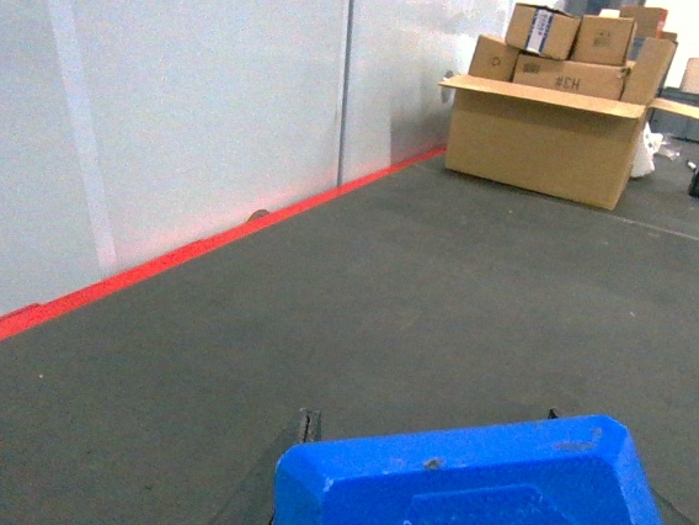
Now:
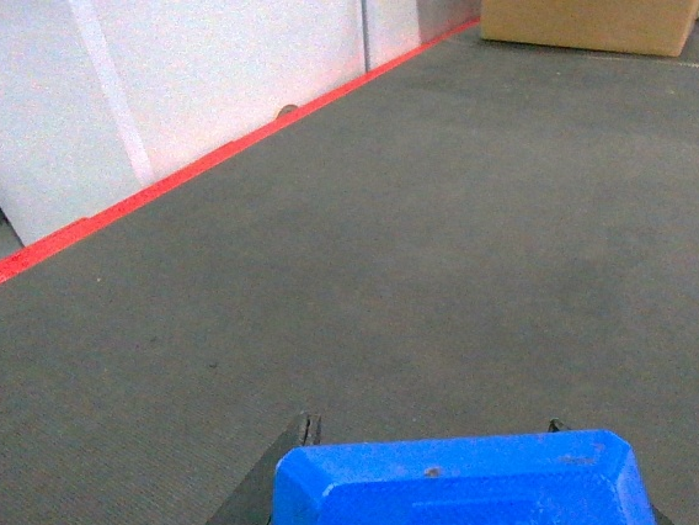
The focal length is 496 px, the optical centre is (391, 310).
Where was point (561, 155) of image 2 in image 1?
[507, 293]
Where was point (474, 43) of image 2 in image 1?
[438, 172]
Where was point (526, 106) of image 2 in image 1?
[479, 240]
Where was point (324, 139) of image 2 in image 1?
[290, 249]
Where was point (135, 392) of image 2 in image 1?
[61, 512]
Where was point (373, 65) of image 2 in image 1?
[345, 181]
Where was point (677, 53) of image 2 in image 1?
[612, 207]
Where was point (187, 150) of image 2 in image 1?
[155, 244]
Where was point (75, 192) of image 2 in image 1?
[32, 276]
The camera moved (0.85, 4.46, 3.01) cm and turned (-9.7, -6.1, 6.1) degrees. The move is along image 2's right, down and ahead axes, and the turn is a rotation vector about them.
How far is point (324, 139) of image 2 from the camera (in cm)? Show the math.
Match in image 1: (290, 249)
Lens distortion: small
Corrected for the turn = (290, 249) rotated by (9.7, 6.1, -6.1) degrees = (331, 172)
Disparity in y = 172 − 139 = 33 px
Pixels from centre = 172 − 310 = -138 px
Depth = (focal length × move down − pixels from centre × move ahead) ÷ disparity = (496 × 4.46 − (-138) × 3.01) ÷ 33 = (2212.16 − (-415.38)) ÷ 33 = 2627.54 ÷ 33 = 79.6 cm
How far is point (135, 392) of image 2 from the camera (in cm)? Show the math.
Match in image 1: (61, 512)
Lens distortion: small
Corrected for the turn = (61, 512) rotated by (9.7, 6.1, -6.1) degrees = (164, 438)
Disparity in y = 438 − 392 = 46 px
Pixels from centre = 438 − 310 = 128 px
Depth = (focal length × move down − pixels from centre × move ahead) ÷ disparity = (496 × 4.46 − 128 × 3.01) ÷ 46 = (2212.16 − 385.28) ÷ 46 = 1826.88 ÷ 46 = 39.7 cm
